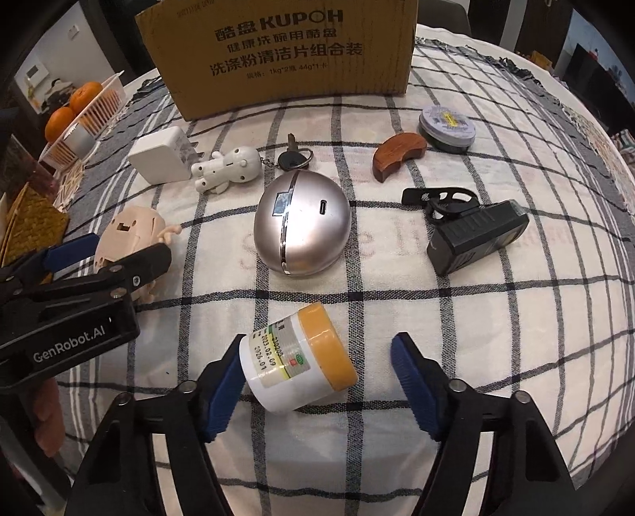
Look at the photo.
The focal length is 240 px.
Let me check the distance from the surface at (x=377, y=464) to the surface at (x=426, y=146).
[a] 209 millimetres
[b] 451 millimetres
[a] 209 millimetres
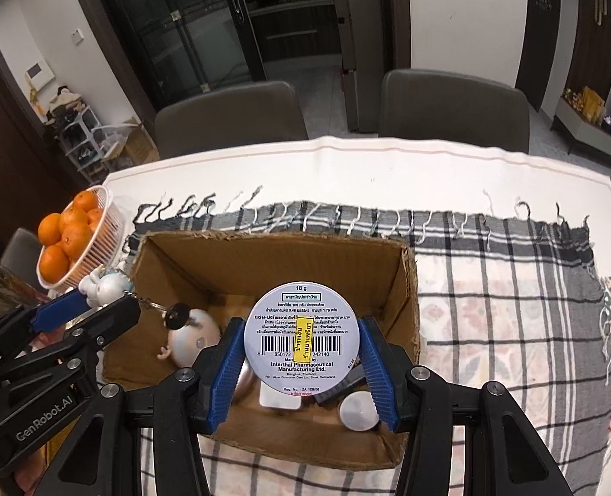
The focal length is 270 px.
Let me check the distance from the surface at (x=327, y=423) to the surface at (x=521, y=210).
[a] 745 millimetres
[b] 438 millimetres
[b] 438 millimetres
